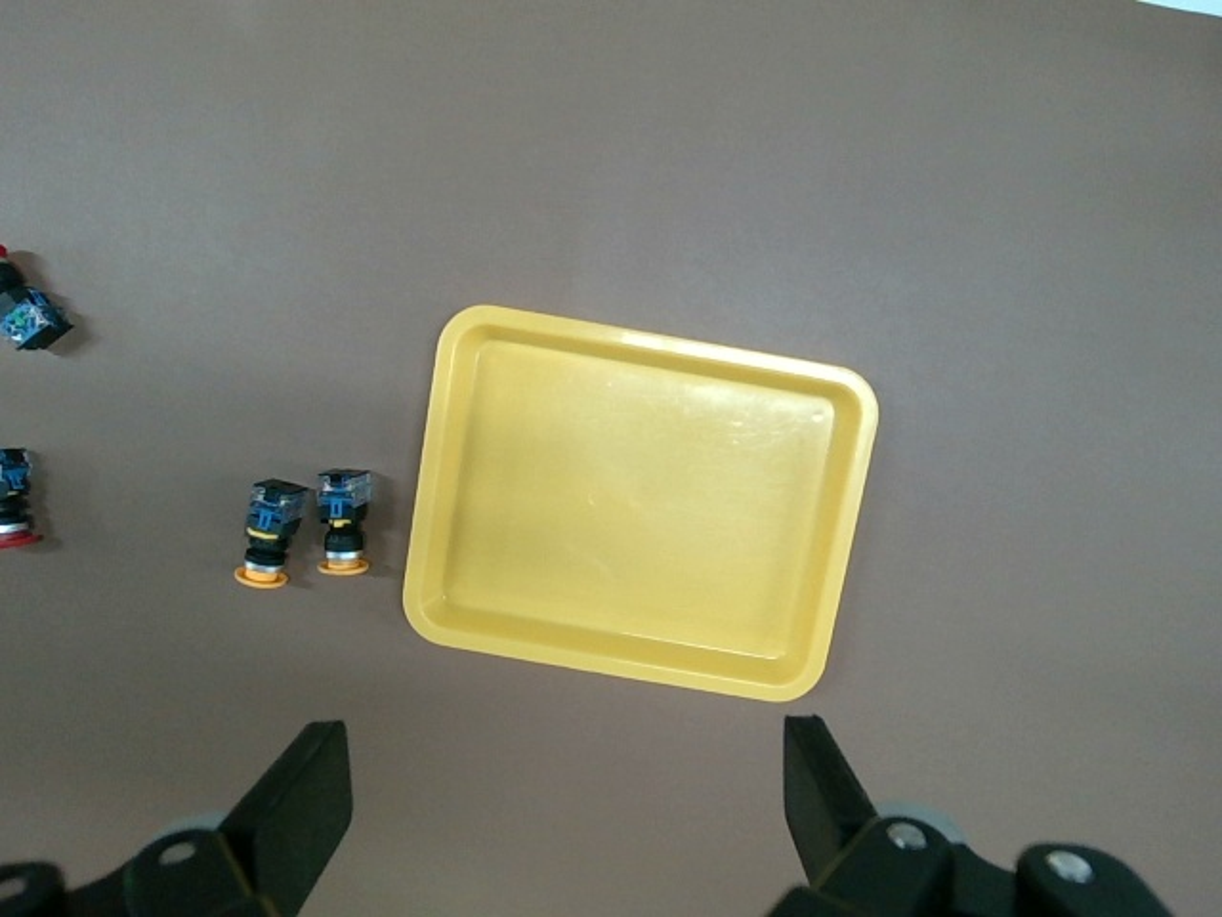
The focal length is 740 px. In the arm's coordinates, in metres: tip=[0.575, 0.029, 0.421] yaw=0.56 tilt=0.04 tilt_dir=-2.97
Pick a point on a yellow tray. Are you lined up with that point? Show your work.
Yellow tray: at (638, 497)
Spot straight below the gripper: (618, 484)
Gap right in the image ≈ 0.016 m
Gap up in the image ≈ -0.011 m
Image right, in the arm's axes = (cos(yaw), sin(yaw)) = (cos(0.56), sin(0.56)) = (0.847, 0.531)
Image up, in the arm's axes = (-sin(yaw), cos(yaw)) = (-0.531, 0.847)
Move = gap right × image right + gap up × image up = 0.016 × (0.847, 0.531) + (-0.011) × (-0.531, 0.847) = (0.019, -0.001) m
New position = tip + move = (0.575, 0.029) + (0.019, -0.001) = (0.594, 0.028) m
Length of the move = √(0.019² + (-0.001)²) = 0.019 m
Lined up (within 0.02 m)? 0.019 < 0.02, so yes
